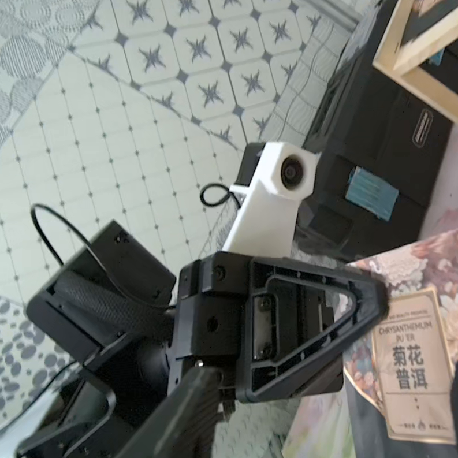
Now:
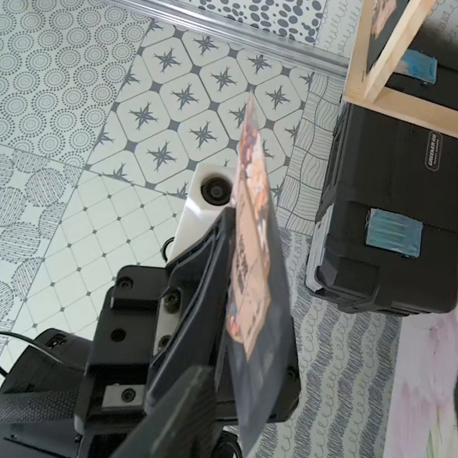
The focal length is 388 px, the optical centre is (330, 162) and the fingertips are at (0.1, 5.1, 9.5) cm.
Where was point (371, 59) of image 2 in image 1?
[408, 34]
